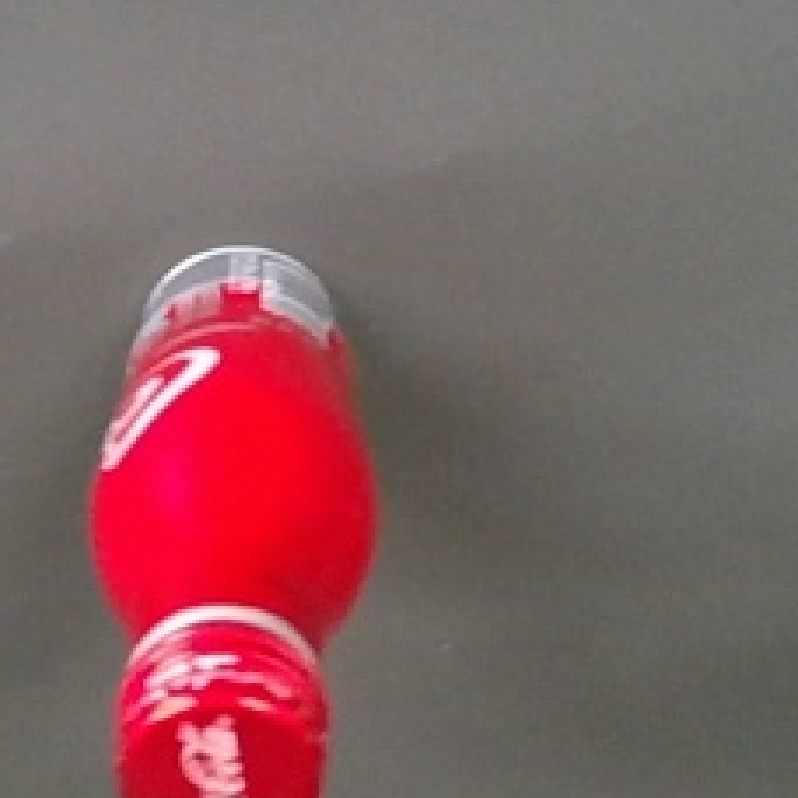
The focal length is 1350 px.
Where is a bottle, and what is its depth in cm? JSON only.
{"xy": [232, 502], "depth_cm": 21.4}
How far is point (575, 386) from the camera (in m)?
0.355
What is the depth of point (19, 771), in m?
0.393
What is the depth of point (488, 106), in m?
0.331
